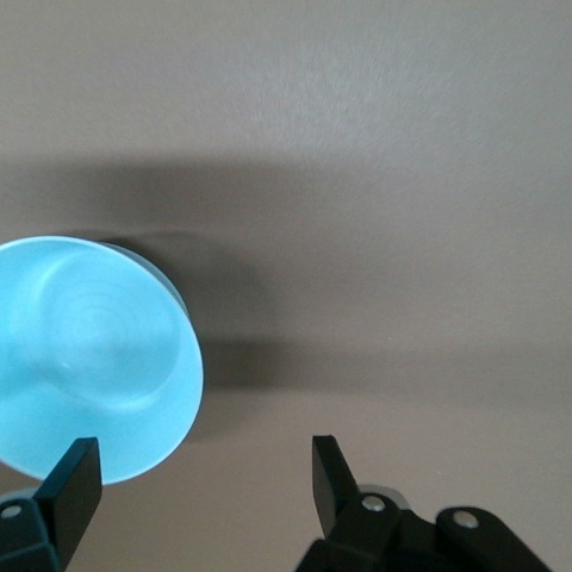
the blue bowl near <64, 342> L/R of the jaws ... Left
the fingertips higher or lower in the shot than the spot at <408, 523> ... Higher
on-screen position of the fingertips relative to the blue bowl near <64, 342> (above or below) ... Below
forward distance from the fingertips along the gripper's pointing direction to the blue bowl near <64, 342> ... 0.09 m
